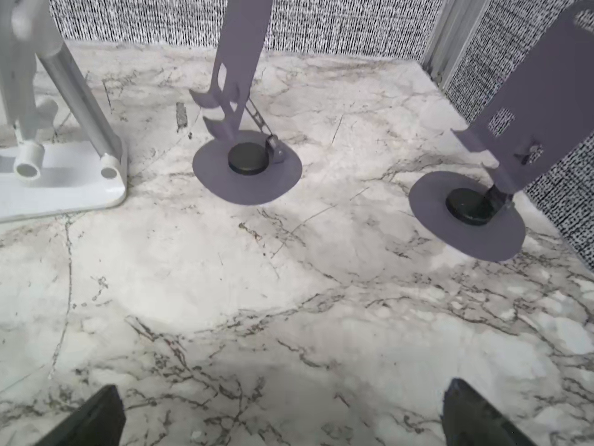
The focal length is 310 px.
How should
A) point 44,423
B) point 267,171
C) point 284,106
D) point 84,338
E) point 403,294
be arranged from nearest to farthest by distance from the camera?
point 44,423, point 84,338, point 403,294, point 267,171, point 284,106

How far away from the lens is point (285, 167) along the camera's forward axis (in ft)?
0.810

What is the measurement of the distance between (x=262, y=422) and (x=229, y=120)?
0.503 feet

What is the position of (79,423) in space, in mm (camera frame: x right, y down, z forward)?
(-54, 46, 70)

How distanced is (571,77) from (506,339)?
0.134 metres

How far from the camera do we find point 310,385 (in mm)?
149

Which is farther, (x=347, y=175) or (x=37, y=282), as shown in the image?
(x=347, y=175)

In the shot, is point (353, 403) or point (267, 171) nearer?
point (353, 403)

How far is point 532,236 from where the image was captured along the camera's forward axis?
24.0 centimetres

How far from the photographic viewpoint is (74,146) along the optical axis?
0.703 ft

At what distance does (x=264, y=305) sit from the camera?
17.0 cm

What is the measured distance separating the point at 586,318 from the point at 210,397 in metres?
0.226

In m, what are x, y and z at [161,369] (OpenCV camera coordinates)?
(-0.066, 0.066, 0.141)

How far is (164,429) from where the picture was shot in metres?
0.127

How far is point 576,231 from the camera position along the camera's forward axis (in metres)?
0.306

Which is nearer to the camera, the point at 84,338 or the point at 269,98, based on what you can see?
the point at 84,338

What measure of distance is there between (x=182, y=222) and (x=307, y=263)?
0.086m

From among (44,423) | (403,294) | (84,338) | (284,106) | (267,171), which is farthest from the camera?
(284,106)

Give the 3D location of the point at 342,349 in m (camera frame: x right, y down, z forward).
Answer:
(0.023, 0.063, 0.163)

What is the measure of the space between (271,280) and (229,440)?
79mm

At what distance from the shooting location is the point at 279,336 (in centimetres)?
16.1

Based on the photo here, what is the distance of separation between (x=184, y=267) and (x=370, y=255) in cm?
11.9

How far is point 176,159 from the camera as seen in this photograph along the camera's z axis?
0.774ft
